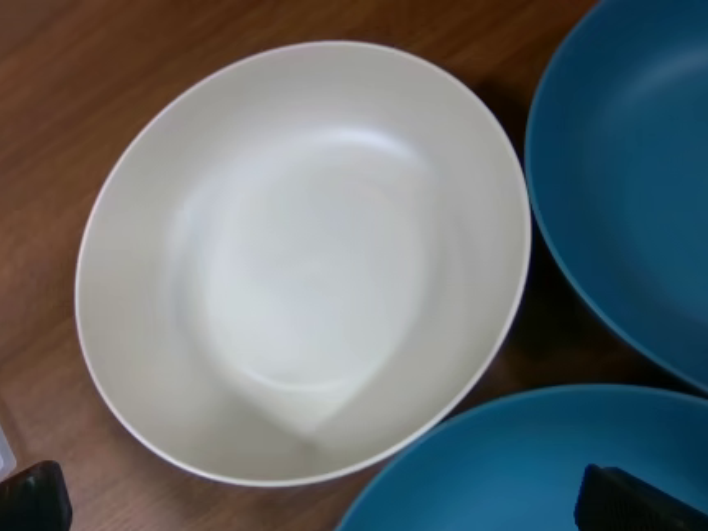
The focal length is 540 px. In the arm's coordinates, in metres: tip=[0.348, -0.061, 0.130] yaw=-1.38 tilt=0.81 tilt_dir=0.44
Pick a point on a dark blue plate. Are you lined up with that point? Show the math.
Dark blue plate: at (460, 523)
Spot straight below the gripper: (409, 489)
Offset right in the picture ≈ 0.016 m
Offset up in the picture ≈ -0.012 m
Picture right, in the arm's axes = (cos(yaw), sin(yaw)) = (cos(-1.38), sin(-1.38)) = (0.190, -0.982)
Picture up, in the arm's axes = (-sin(yaw), cos(yaw)) = (0.982, 0.190)
Move = offset right × picture right + offset up × picture up = 0.016 × (0.190, -0.982) + (-0.012) × (0.982, 0.190) = (-0.009, -0.018) m
Target = tip + move = (0.348, -0.061) + (-0.009, -0.018) = (0.339, -0.079) m
Distance to move = √((-0.009)² + (-0.018)²) = 0.02012 m
Lined up (within 0.02 m)? 0.02012 ≥ 0.02, so no
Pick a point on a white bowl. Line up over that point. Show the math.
White bowl: at (306, 249)
Spot straight below the gripper: (409, 489)
Offset right in the picture ≈ -0.054 m
Offset up in the picture ≈ 0.116 m
Picture right, in the arm's axes = (cos(yaw), sin(yaw)) = (cos(-1.38), sin(-1.38)) = (0.190, -0.982)
Picture up, in the arm's axes = (-sin(yaw), cos(yaw)) = (0.982, 0.190)
Move = offset right × picture right + offset up × picture up = -0.054 × (0.190, -0.982) + 0.116 × (0.982, 0.190) = (0.104, 0.075) m
Target = tip + move = (0.348, -0.061) + (0.104, 0.075) = (0.452, 0.014) m
Distance to move = √(0.104² + 0.075²) = 0.128 m
Lined up to begin with (within 0.02 m)? 0.128 ≥ 0.02, so no
